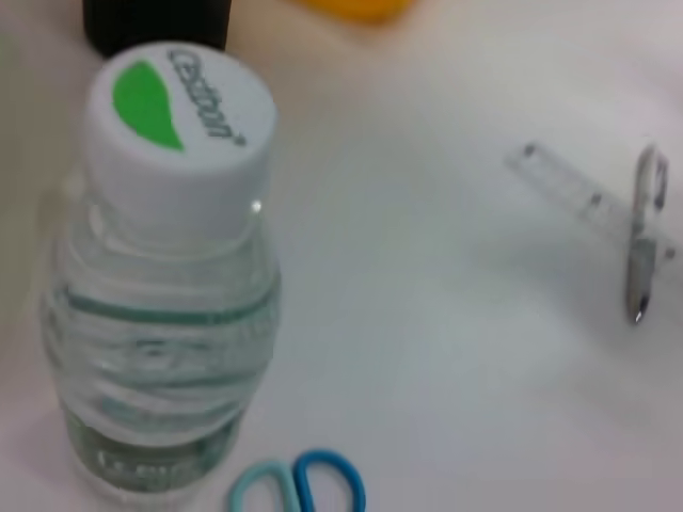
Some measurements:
Q: Give me the range from the camera to the ruler at (576,192).
A: Approximately 39.8cm.
Q: Which is farther out, pixel (502,66) or pixel (34,321)?
A: Pixel (502,66).
Q: What is the distance between the camera and pixel (668,472)?
A: Approximately 30.4cm.
Q: Which has the lower depth value, pixel (328,421) or pixel (101,20)?
A: Pixel (328,421).
